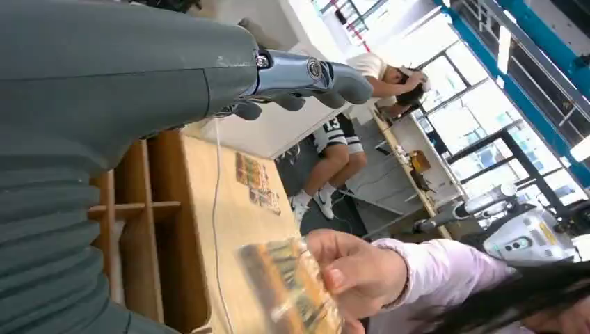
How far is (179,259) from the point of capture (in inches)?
9.52

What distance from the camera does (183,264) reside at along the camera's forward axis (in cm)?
23.8

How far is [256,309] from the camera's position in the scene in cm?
42.4

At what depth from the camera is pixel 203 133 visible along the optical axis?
1.673 feet

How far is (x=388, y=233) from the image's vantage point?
2.594 meters

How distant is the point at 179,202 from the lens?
0.834 ft

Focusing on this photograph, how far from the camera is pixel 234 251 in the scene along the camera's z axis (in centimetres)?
44.4

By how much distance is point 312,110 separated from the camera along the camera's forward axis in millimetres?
578

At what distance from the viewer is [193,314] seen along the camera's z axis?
0.720 ft
